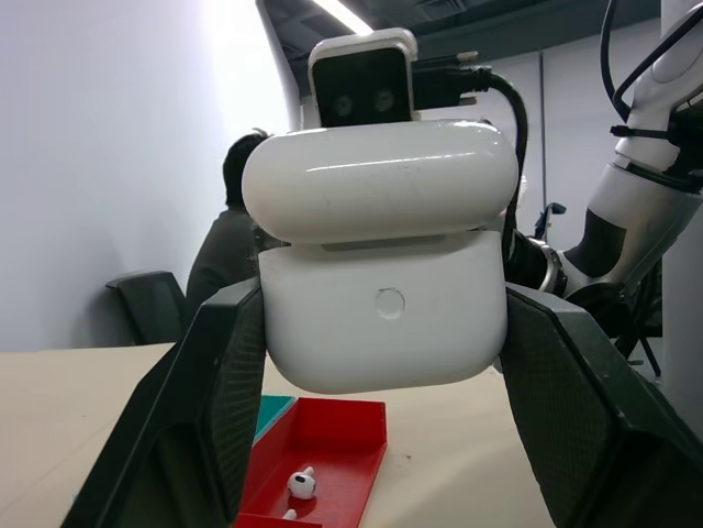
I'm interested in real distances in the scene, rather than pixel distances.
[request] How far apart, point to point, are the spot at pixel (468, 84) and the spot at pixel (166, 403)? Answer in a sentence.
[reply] The distance separating the spot at pixel (468, 84) and the spot at pixel (166, 403) is roughly 16.9 cm.
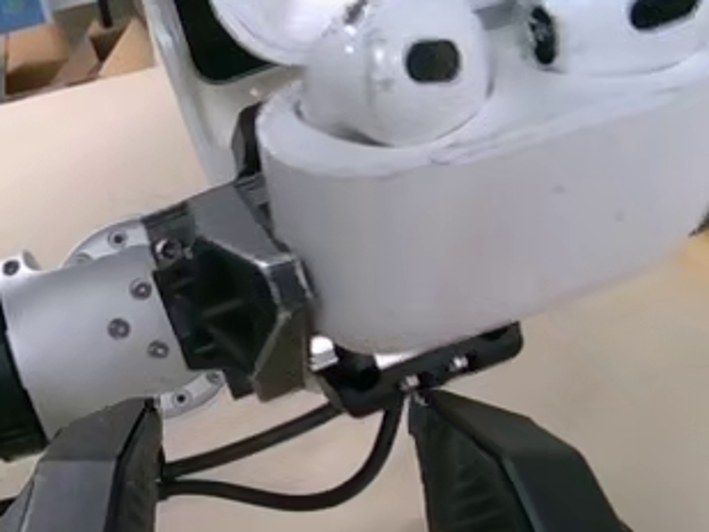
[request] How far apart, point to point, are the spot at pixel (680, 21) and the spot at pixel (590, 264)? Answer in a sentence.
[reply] The distance separating the spot at pixel (680, 21) and the spot at pixel (590, 264) is roughly 3.0 cm.
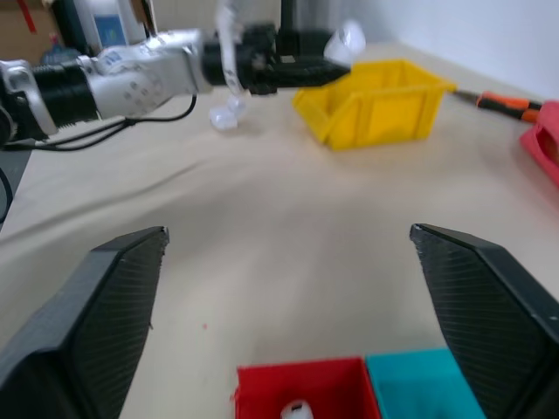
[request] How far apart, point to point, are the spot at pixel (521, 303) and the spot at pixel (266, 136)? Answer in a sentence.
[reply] The distance separating the spot at pixel (521, 303) and the spot at pixel (266, 136) is roughly 41.1 cm.
